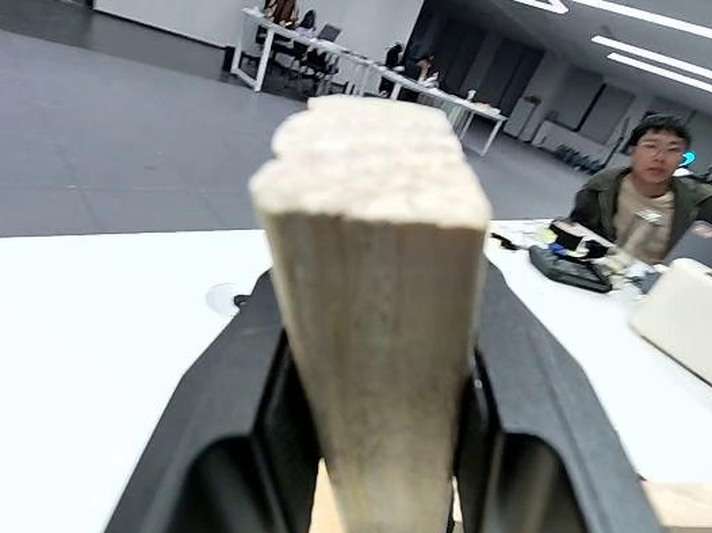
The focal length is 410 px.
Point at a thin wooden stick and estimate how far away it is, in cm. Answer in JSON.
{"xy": [376, 230], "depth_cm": 5.0}
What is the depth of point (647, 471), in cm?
46.6
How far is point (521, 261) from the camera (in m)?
0.937
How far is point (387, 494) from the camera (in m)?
0.074
